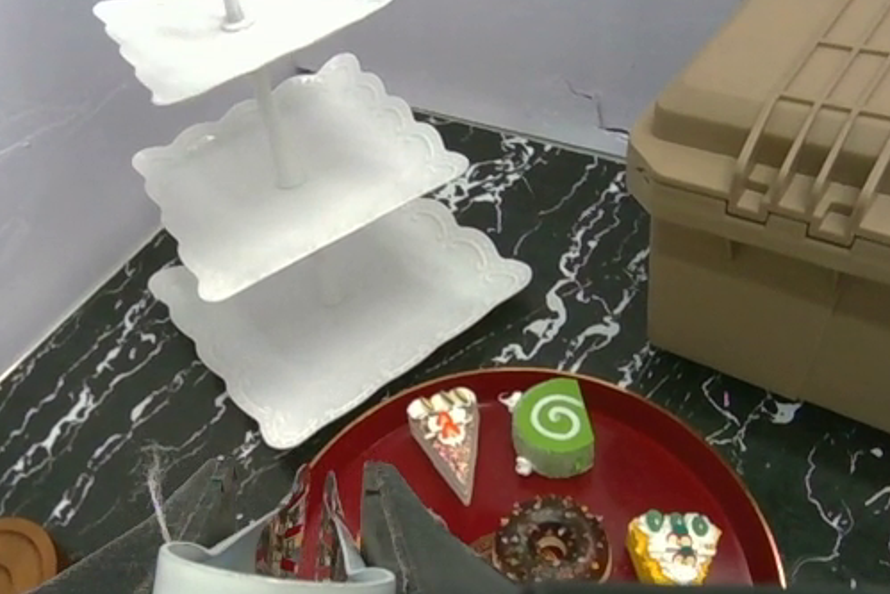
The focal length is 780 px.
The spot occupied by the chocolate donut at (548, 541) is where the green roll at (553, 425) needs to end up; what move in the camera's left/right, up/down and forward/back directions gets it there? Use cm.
left: 1.4; down: 6.7; back: 3.9
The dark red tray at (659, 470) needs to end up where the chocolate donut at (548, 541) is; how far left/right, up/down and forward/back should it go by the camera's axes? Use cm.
left: 8.3; down: 3.8; back: 3.9
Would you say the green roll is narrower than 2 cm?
no
